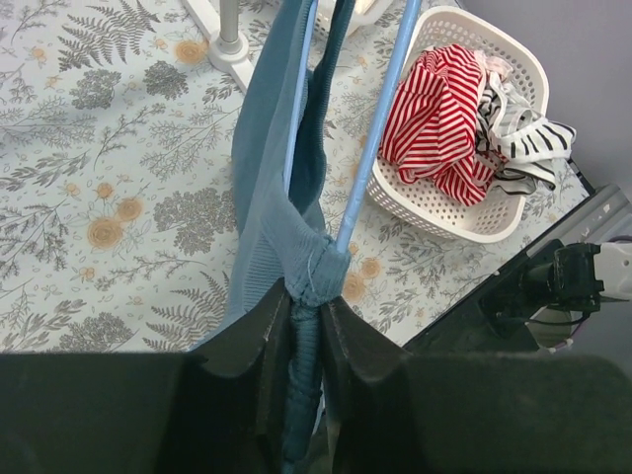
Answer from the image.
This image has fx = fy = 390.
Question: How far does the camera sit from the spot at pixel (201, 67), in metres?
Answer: Roughly 0.560 m from the viewpoint.

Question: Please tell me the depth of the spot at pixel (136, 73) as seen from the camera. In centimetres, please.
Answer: The spot at pixel (136, 73) sits about 53.4 cm away.

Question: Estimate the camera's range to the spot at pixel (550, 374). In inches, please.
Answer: Around 1.3 in.

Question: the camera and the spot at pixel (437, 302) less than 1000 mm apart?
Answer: Yes

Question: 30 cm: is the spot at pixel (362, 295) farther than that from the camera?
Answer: Yes

